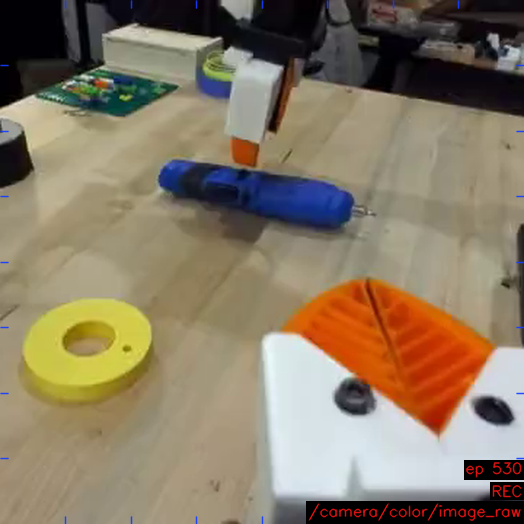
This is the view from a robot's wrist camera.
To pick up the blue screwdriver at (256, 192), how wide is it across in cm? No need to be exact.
5 cm
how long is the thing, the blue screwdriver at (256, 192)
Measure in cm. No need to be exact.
23 cm
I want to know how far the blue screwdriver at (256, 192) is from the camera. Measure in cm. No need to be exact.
53 cm
